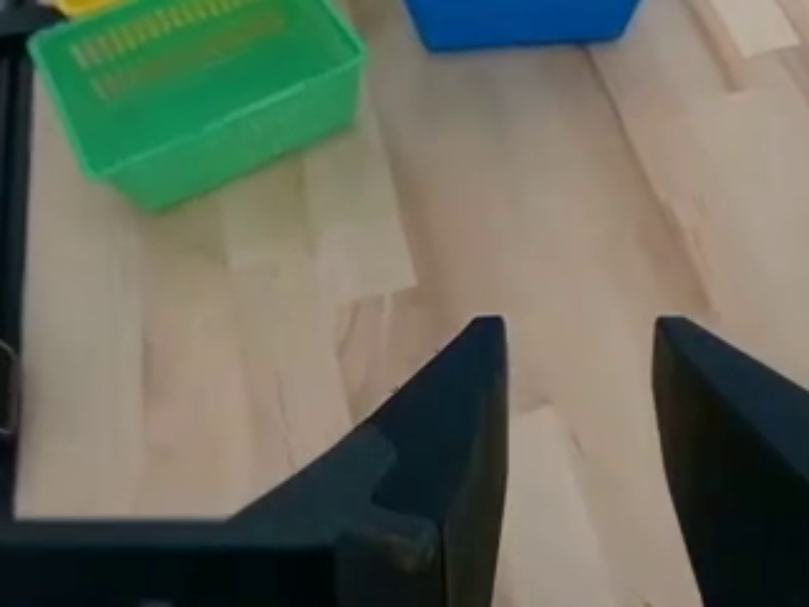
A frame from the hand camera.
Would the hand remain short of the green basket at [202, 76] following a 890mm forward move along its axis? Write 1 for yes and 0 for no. 0
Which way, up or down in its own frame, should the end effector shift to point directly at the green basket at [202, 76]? Down.
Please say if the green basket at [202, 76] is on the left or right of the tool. Left.
